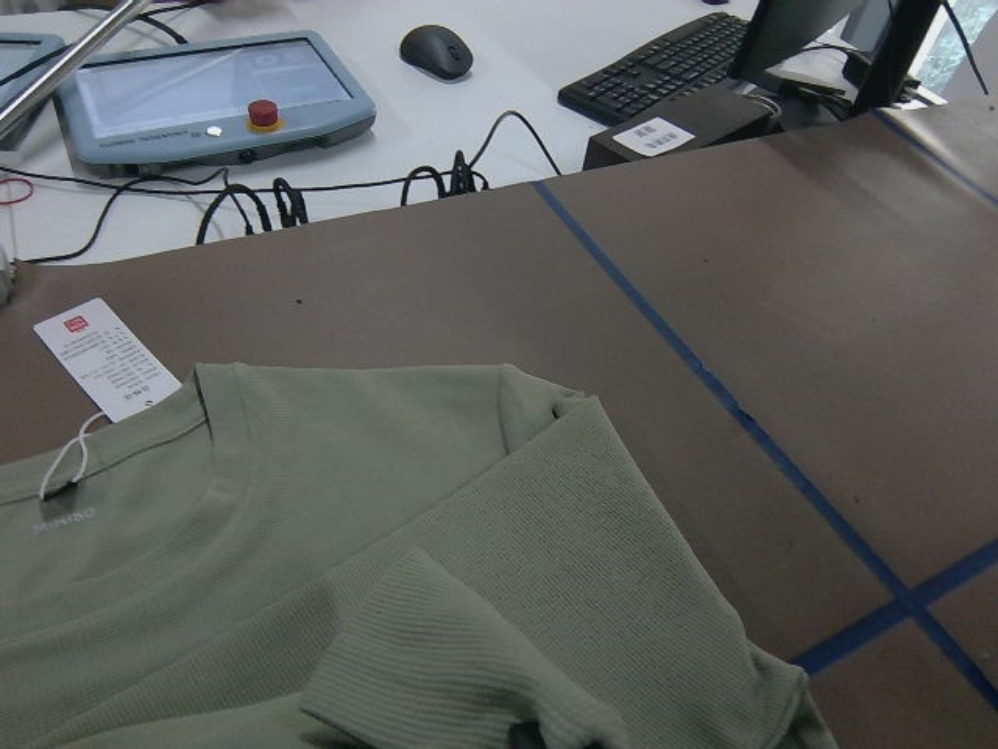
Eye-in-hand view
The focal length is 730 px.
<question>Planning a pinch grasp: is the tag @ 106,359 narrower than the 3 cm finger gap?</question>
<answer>no</answer>
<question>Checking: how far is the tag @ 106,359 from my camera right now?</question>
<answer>0.411 m</answer>
